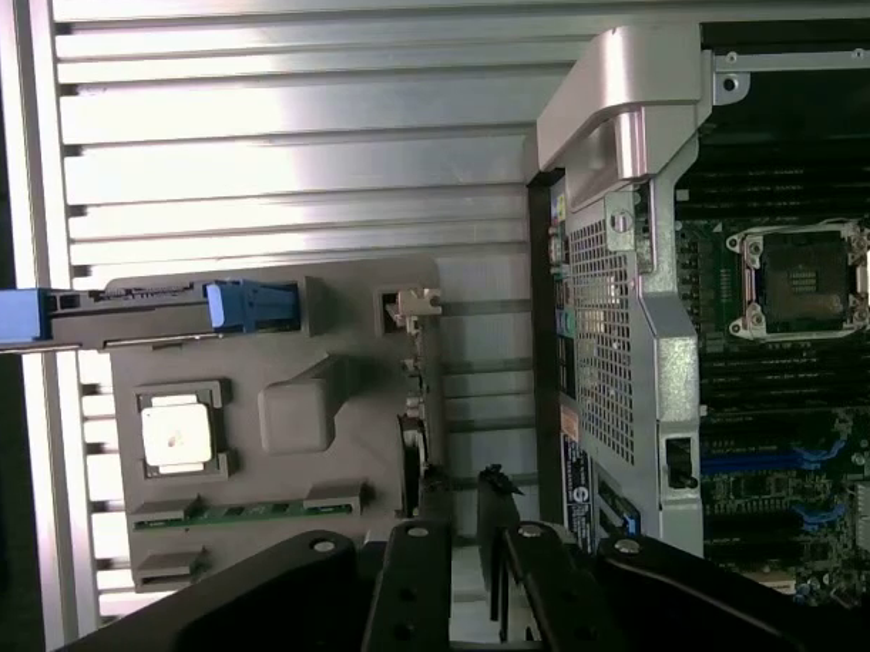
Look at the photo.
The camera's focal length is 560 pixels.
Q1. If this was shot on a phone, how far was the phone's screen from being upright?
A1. ~88°.

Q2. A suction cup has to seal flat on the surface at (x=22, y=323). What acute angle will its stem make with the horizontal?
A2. ~86°.

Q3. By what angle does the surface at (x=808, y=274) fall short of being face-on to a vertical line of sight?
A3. ~0°.

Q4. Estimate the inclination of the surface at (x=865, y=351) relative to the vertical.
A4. ~88°.

